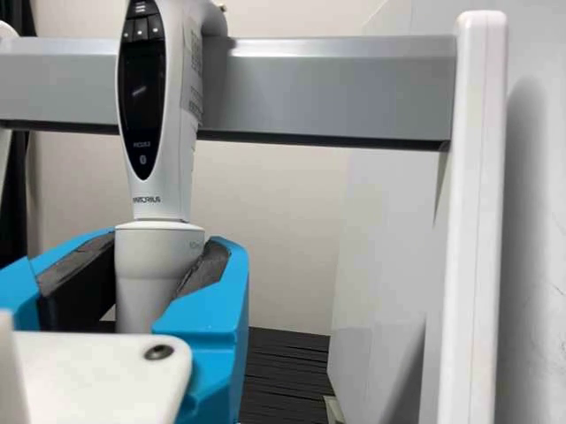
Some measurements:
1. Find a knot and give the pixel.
I can't see the knot here.
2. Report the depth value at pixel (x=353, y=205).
The camera is 0.466 m from pixel (x=353, y=205).
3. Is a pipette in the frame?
Yes.
